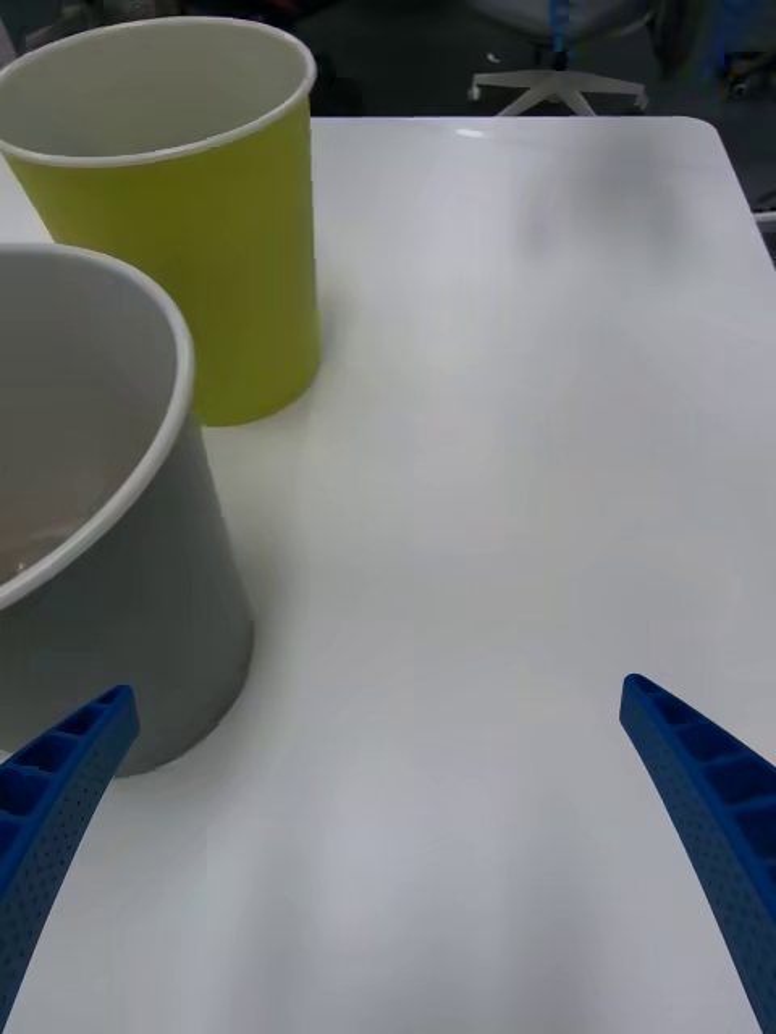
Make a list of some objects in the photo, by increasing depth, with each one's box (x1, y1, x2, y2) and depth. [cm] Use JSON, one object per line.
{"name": "gray paper cup", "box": [0, 244, 252, 774], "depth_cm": 21.9}
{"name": "yellow-green paper cup", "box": [0, 18, 318, 425], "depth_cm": 33.2}
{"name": "office chair", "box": [469, 0, 655, 116], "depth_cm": 196.4}

